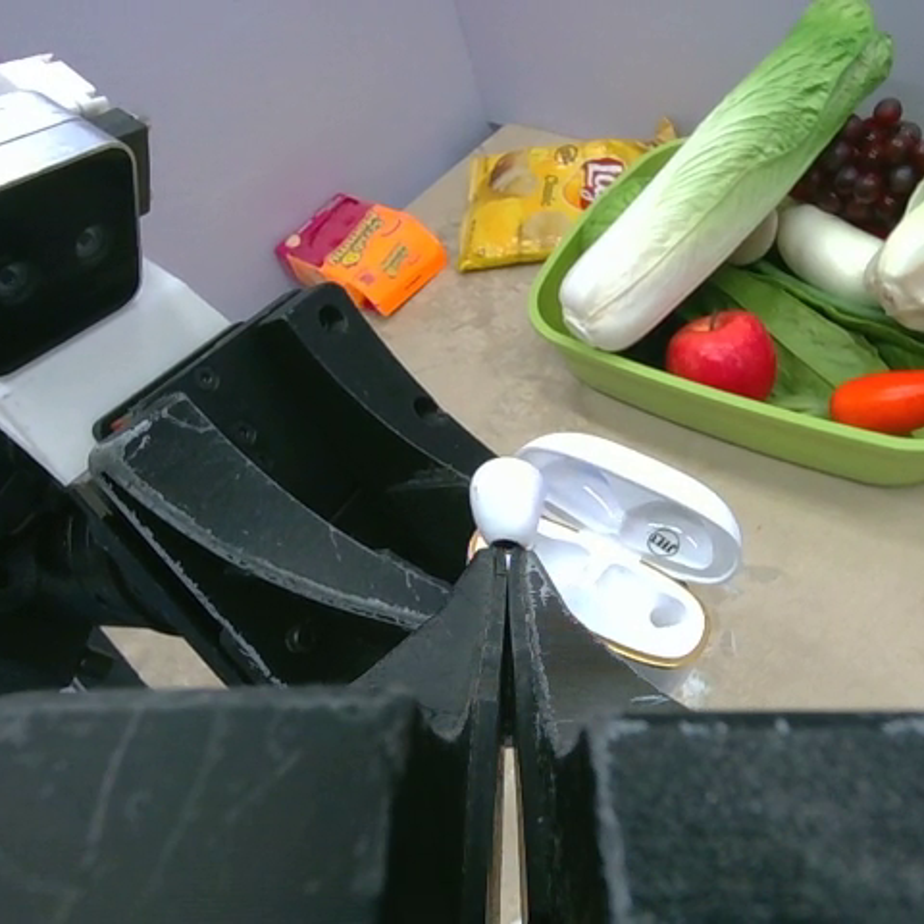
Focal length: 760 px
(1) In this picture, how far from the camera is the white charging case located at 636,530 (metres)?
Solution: Around 0.162 m.
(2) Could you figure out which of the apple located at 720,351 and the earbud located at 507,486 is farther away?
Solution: I think the apple.
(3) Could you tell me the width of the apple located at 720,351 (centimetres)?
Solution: I'd say 7.1 cm.
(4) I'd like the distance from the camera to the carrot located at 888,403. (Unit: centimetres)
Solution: Close to 46.5 cm.
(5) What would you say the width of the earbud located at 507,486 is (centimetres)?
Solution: About 1.4 cm.
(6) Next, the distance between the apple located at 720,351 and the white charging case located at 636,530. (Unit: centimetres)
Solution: About 38.3 cm apart.
